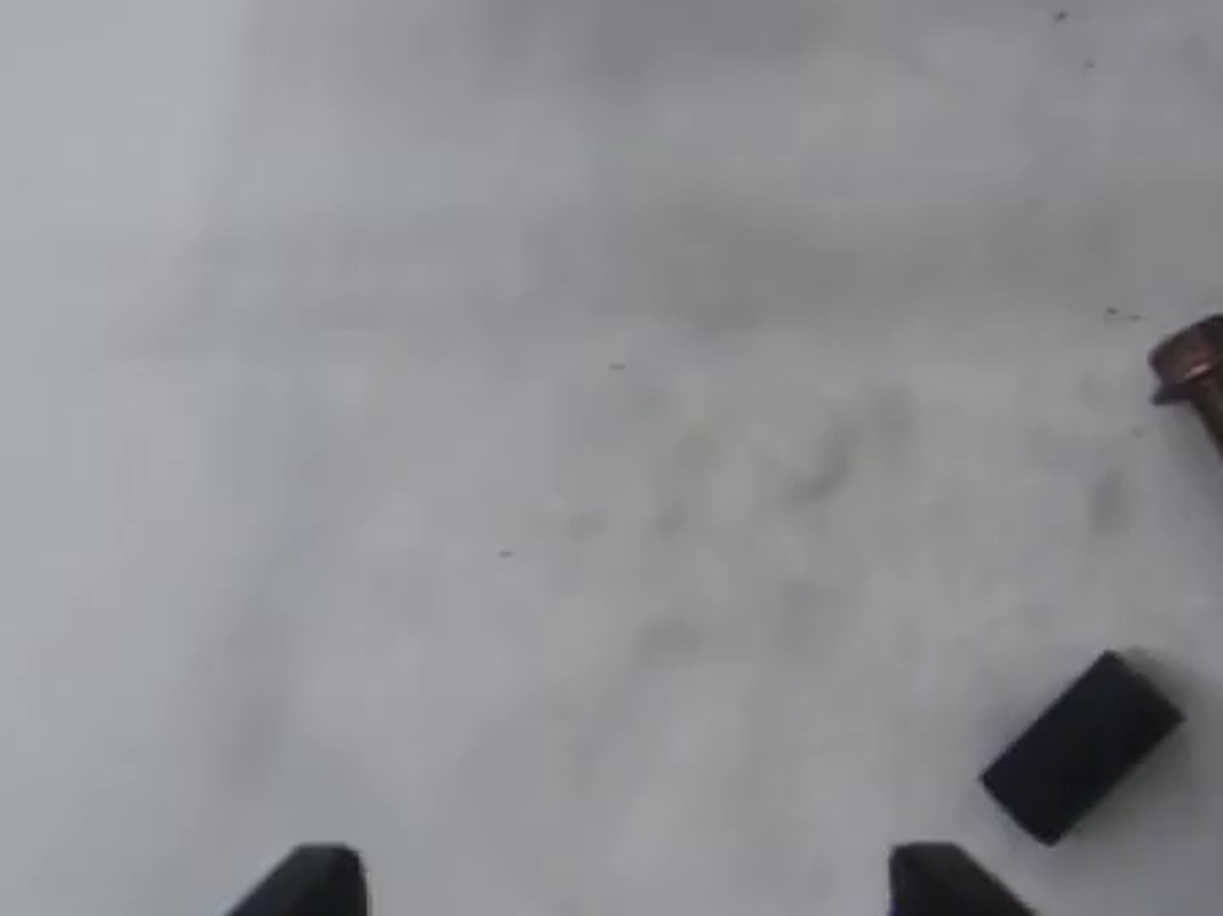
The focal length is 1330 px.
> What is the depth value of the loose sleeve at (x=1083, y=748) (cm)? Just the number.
23.8
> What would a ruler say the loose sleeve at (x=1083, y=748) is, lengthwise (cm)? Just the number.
3.4
